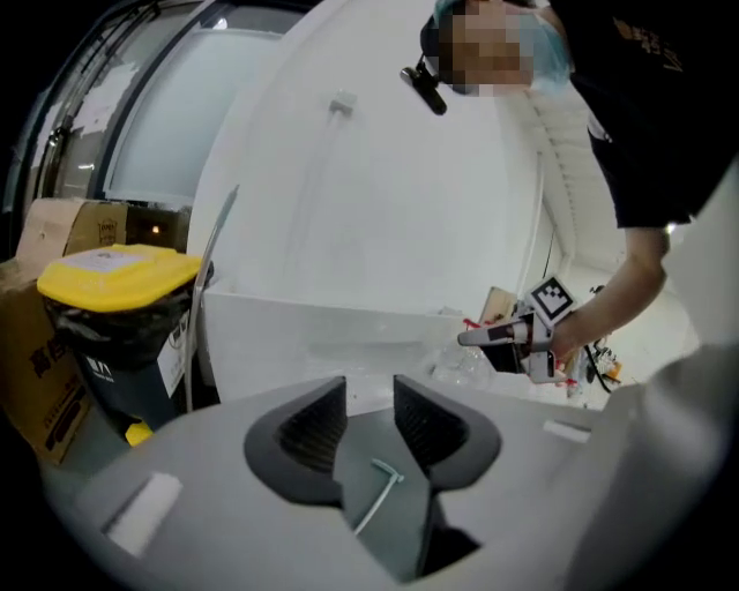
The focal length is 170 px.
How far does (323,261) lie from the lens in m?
0.616

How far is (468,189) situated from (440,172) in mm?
230

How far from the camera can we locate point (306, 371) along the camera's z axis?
50.1cm

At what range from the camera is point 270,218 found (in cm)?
49.5

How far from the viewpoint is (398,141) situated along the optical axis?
582 millimetres

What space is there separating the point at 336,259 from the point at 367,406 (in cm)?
63.2

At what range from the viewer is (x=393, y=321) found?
1.842 ft

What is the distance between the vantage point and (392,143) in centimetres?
57.6

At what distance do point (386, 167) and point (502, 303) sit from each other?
1.401 meters

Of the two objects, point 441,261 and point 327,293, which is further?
point 441,261

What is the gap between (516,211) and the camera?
43.89 inches

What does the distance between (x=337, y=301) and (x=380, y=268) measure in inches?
8.80

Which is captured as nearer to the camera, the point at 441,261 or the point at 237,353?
the point at 237,353

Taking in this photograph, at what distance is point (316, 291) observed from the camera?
2.083 ft

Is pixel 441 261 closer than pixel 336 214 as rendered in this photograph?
No

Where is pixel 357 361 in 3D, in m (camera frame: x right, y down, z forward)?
(-0.050, 0.234, 0.571)

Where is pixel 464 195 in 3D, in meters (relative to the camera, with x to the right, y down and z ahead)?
(0.506, -0.536, 0.812)

